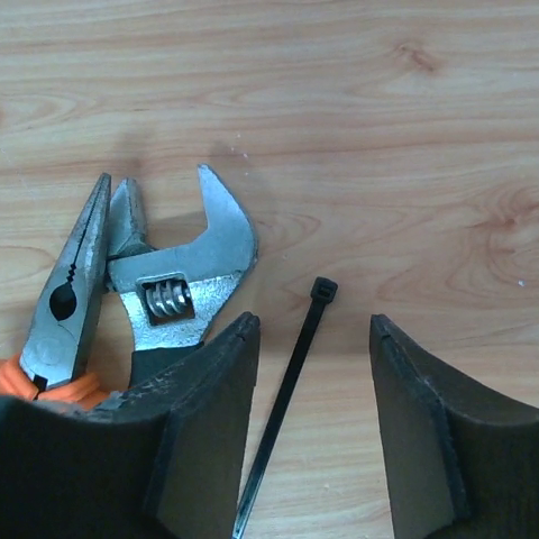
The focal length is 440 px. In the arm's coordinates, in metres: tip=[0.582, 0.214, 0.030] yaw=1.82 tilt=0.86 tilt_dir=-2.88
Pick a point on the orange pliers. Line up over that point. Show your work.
Orange pliers: at (46, 371)
Spot straight below the gripper: (298, 322)
Gap right in the picture ≈ -0.078 m
Gap up in the picture ≈ -0.012 m
Picture right, in the arm's axes = (cos(yaw), sin(yaw)) = (cos(1.82), sin(1.82)) = (-0.247, 0.969)
Picture up, in the arm's axes = (-sin(yaw), cos(yaw)) = (-0.969, -0.247)
Move = gap right · picture right + gap up · picture up = -0.078 · (-0.247, 0.969) + (-0.012) · (-0.969, -0.247) = (0.031, -0.073) m
Target = tip + move = (0.582, 0.214) + (0.031, -0.073) = (0.613, 0.141) m
Length of the move = √(0.031² + (-0.073)²) = 0.079 m
Already lined up (within 0.02 m)? 0.079 ≥ 0.02, so no
